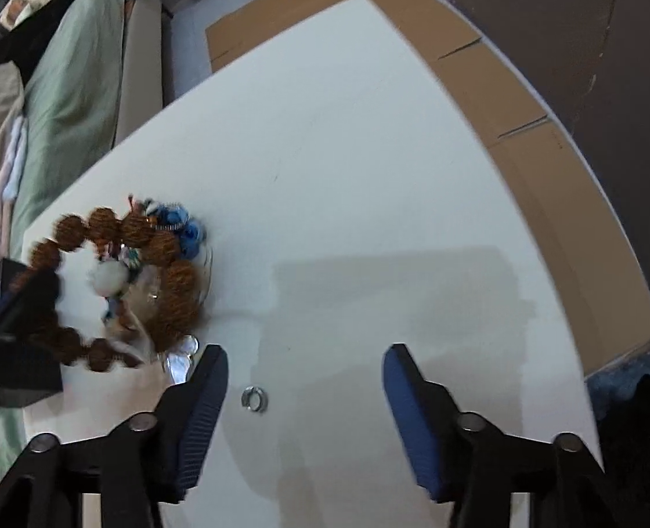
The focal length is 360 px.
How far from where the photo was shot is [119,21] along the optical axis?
0.717 m

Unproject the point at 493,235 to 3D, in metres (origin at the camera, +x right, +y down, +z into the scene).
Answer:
(0.072, -0.012, 0.141)

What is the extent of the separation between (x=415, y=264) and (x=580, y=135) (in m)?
0.600

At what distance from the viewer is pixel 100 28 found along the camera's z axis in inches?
24.56

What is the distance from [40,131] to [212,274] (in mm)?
521

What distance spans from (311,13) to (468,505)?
1128mm

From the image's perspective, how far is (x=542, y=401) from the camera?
4.61 inches

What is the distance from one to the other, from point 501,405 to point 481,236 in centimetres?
7.1

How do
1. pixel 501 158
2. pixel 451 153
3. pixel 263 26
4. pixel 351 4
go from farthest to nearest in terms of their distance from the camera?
pixel 263 26, pixel 501 158, pixel 351 4, pixel 451 153

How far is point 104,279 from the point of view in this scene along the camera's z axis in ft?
0.502

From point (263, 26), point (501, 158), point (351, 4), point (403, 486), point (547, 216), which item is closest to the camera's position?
point (403, 486)

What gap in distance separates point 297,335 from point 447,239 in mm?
82

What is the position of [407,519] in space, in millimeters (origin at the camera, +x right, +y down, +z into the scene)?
(38, 113, 126)

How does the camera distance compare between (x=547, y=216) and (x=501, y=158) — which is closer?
(x=547, y=216)

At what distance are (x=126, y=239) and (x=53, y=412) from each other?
20.5cm

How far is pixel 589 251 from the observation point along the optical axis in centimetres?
48.4

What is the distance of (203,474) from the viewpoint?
16.5 centimetres

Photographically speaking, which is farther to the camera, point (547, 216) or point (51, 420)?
point (547, 216)

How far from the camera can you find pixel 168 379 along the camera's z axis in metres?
0.189

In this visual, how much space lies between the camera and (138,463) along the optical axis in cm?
5.9

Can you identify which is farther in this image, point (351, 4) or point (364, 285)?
point (351, 4)

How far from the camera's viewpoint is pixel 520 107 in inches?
23.07

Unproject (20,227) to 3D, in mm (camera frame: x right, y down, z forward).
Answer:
(-407, -50, 349)
